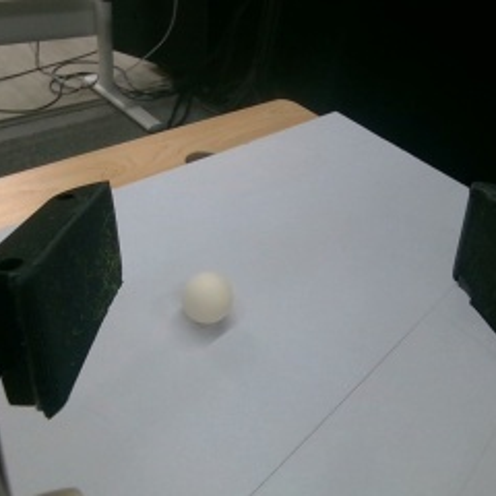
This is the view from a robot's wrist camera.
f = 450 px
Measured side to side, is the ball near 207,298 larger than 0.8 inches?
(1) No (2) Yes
(2) Yes
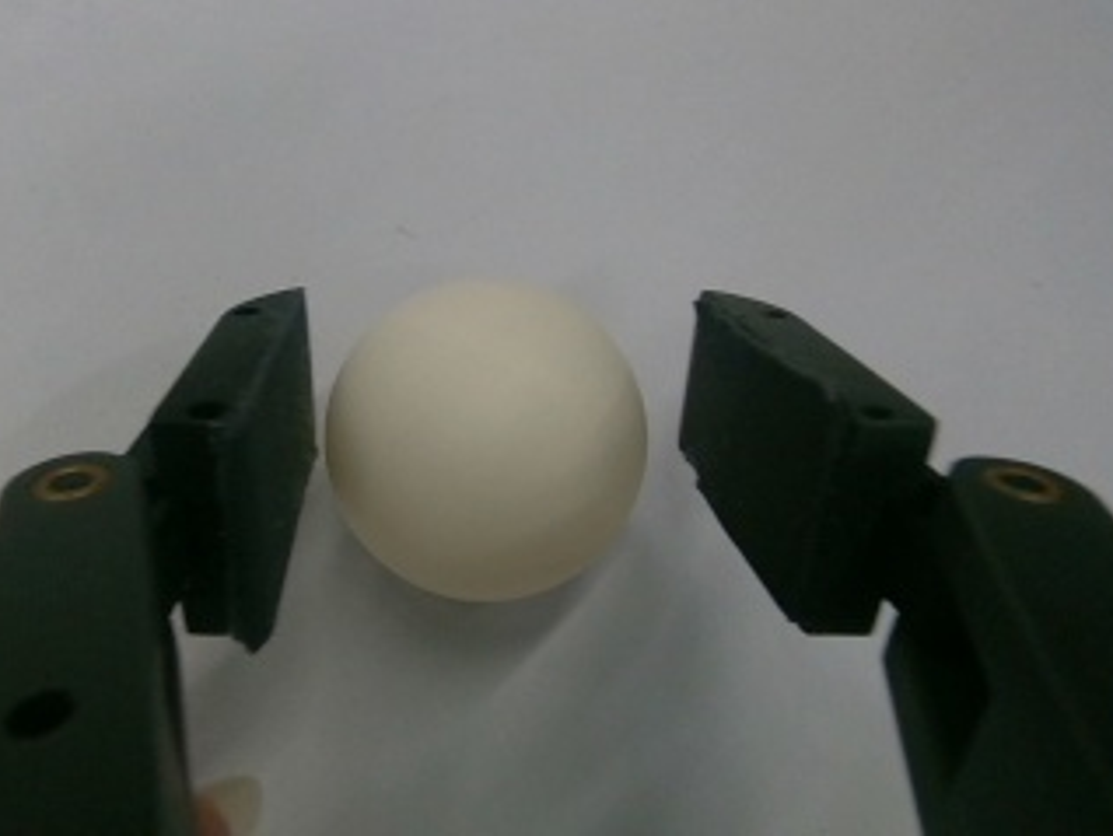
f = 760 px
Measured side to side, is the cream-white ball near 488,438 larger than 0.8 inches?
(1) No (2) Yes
(2) Yes
